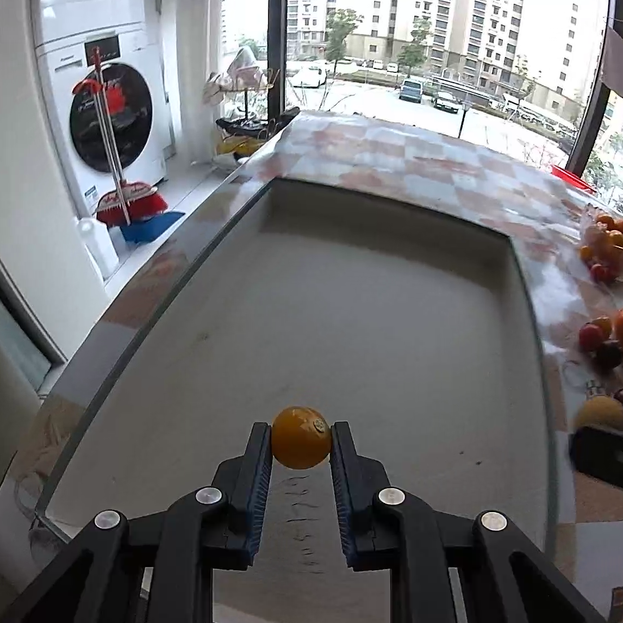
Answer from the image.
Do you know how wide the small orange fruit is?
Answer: It's about 0.021 metres across.
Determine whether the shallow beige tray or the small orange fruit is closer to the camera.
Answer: That's the small orange fruit.
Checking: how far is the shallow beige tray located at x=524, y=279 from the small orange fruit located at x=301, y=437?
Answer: I'd say 0.192 metres.
